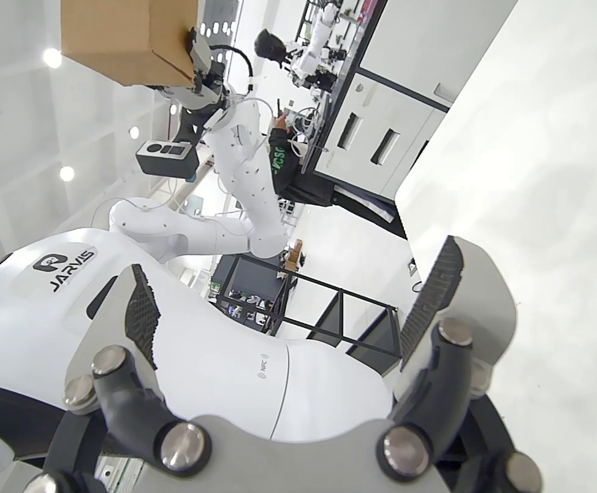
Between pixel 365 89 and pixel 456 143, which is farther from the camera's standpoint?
pixel 365 89

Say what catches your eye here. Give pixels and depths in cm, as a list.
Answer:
- carton (125,15): 20.3 cm

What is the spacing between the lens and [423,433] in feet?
0.192

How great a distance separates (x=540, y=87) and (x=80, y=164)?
5987mm

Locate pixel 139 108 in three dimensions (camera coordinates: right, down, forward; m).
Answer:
(-3.099, -2.653, 5.526)

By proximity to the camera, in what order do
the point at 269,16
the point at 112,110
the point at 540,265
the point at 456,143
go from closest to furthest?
the point at 540,265, the point at 456,143, the point at 112,110, the point at 269,16

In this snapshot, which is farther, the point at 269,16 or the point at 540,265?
the point at 269,16

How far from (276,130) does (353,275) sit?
85.64 inches

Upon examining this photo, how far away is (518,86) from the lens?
44.4cm

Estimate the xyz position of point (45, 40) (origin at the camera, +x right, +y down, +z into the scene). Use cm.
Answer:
(-329.9, -267.6, 352.4)

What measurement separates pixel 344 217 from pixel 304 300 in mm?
1313

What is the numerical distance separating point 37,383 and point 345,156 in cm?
98.2

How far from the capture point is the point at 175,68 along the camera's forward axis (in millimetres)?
249

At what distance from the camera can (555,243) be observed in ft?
1.027

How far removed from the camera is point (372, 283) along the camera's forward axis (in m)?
2.738

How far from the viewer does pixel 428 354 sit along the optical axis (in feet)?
0.250

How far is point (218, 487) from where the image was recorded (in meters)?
0.052

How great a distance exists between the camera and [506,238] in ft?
1.256
